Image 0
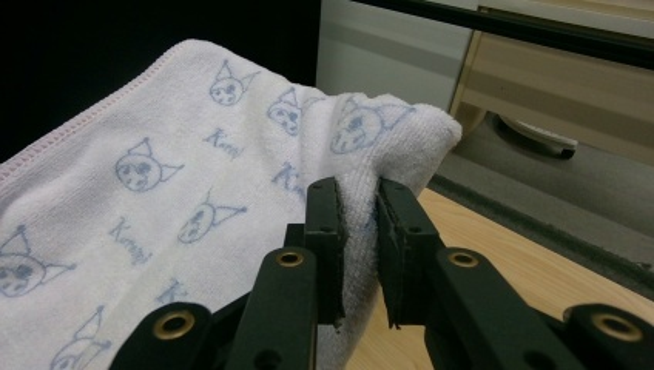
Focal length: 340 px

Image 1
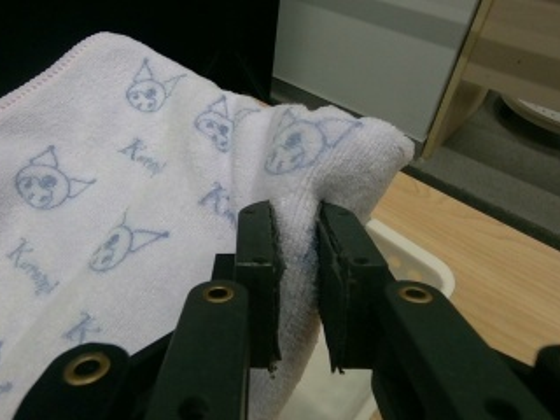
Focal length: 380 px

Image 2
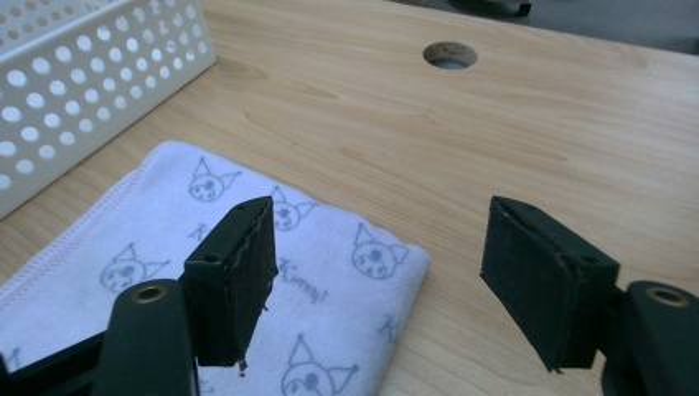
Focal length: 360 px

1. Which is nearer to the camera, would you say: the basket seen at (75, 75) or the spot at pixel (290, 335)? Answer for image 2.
the spot at pixel (290, 335)
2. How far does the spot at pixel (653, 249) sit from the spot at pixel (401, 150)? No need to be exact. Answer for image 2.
Estimated: 15 centimetres.
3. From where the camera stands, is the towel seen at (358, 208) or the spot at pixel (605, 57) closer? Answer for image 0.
The towel seen at (358, 208), it seems.
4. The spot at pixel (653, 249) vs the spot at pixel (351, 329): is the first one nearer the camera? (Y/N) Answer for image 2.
N
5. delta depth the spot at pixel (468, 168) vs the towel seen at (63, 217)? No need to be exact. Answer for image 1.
Depth difference is 130 centimetres.
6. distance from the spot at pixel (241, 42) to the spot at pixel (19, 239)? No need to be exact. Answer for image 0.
Best guess: 116 centimetres.
